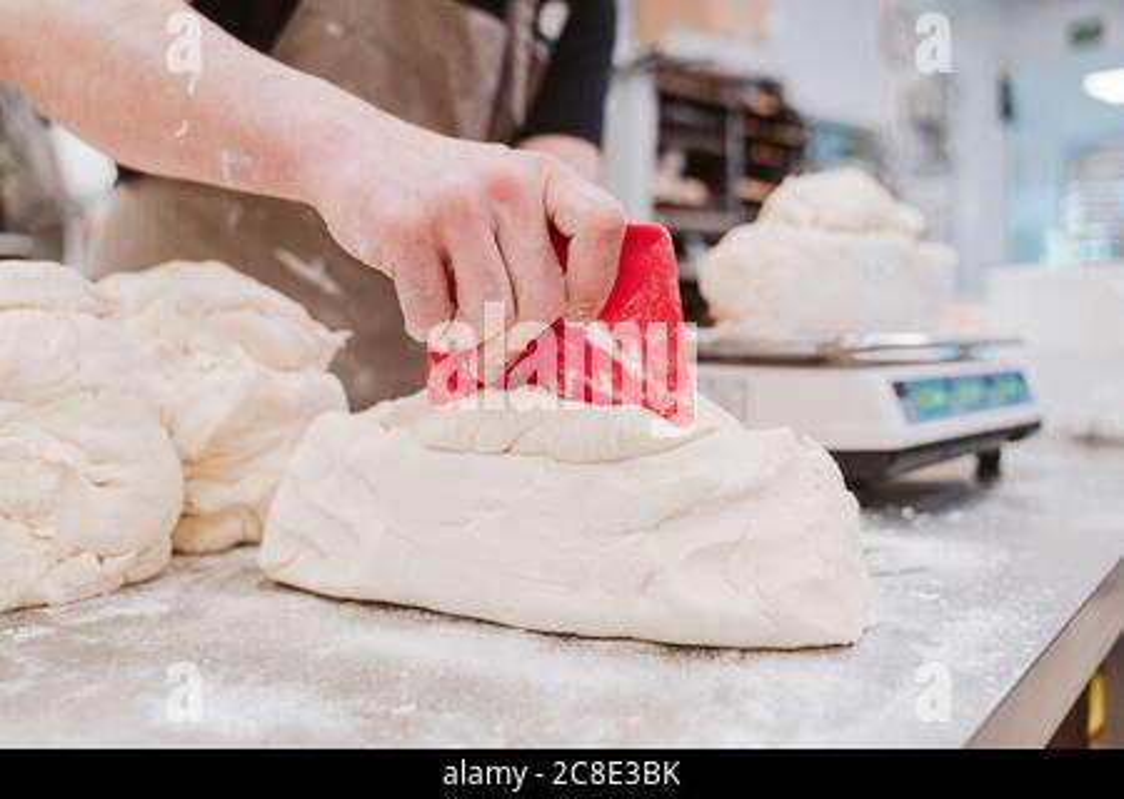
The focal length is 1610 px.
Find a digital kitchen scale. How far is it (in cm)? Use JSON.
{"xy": [877, 398], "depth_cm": 111.2}
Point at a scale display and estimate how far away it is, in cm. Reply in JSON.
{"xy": [960, 395], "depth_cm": 122.5}
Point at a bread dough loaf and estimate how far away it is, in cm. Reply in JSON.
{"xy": [575, 520], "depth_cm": 82.0}
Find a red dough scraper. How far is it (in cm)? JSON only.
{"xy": [605, 343], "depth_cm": 84.5}
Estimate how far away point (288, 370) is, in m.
1.03
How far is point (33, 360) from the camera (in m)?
0.87
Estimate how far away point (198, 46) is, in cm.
85.6
